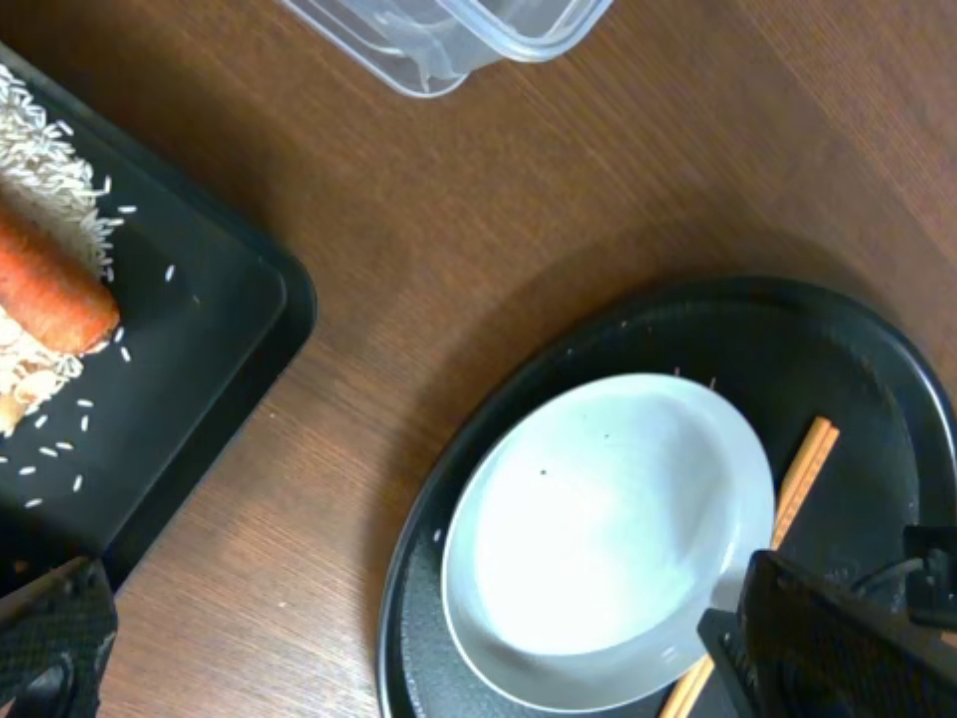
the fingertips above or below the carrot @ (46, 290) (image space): Below
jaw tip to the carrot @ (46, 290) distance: 19.6 centimetres
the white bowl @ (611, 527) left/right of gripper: Right
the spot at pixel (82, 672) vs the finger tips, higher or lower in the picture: Lower
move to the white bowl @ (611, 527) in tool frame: Right by 9.6 centimetres / down by 16.0 centimetres / forward by 20.1 centimetres
